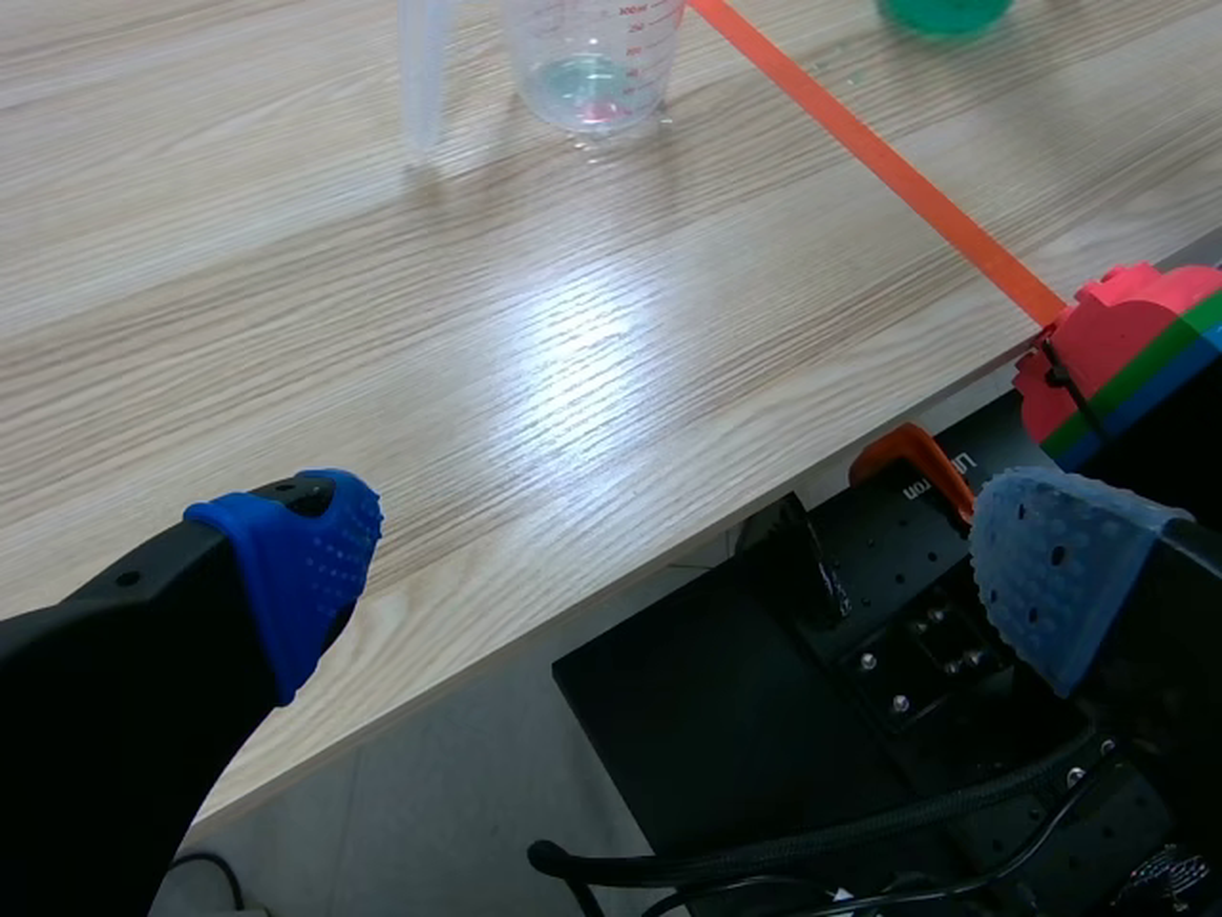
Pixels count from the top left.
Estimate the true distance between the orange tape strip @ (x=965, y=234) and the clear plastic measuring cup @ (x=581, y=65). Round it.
It comes to 7 inches.
